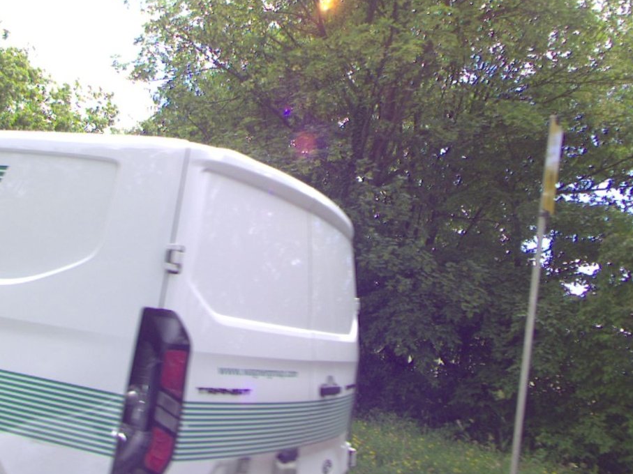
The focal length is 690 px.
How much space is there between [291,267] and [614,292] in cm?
796

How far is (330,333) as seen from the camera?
2.94 metres

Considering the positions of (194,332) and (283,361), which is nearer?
(194,332)

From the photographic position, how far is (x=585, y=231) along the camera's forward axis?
34.5 ft

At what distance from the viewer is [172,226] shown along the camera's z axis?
2.12 metres

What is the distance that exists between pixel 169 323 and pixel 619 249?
822 centimetres

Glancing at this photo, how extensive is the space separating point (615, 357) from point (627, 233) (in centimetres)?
169

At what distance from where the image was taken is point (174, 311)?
6.76ft

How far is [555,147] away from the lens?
16.6 feet

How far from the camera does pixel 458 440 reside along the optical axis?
10.2 meters

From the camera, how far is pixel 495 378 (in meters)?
10.0

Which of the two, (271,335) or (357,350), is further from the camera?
(357,350)

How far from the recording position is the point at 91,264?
217 centimetres

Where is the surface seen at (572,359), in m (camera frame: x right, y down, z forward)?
(3.38, 1.59, 9.46)

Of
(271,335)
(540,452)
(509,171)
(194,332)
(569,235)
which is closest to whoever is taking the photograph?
(194,332)

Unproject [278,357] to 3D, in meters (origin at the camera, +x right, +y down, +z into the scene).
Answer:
(-0.14, 0.42, 2.43)

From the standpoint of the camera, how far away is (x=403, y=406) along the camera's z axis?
10933 millimetres

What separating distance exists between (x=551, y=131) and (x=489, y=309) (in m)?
5.83

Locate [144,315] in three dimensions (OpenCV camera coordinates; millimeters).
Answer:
(-532, 233, 2068)

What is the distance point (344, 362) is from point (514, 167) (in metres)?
10.5

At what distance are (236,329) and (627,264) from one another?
7.87 m

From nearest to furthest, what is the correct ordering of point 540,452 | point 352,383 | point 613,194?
1. point 352,383
2. point 540,452
3. point 613,194
